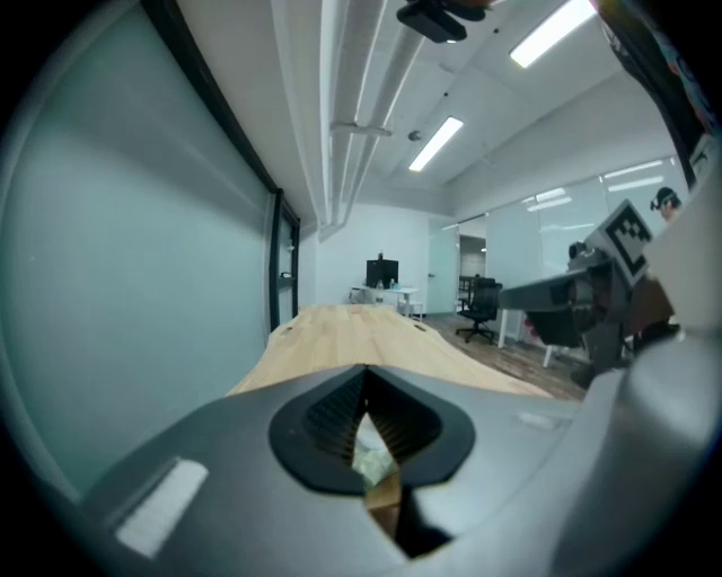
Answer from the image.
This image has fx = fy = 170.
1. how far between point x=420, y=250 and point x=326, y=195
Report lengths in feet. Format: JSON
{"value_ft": 8.3}
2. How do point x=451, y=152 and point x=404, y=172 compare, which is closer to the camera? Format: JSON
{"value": "point x=451, y=152"}
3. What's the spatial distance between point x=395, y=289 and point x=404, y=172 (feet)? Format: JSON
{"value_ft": 9.9}
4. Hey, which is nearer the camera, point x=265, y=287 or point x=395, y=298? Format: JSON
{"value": "point x=265, y=287"}
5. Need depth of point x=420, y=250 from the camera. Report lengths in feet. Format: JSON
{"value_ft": 12.8}
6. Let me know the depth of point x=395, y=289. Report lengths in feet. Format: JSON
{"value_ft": 9.2}
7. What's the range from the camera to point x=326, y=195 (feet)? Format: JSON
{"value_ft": 7.2}
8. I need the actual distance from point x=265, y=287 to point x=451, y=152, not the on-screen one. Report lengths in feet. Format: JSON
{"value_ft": 13.1}
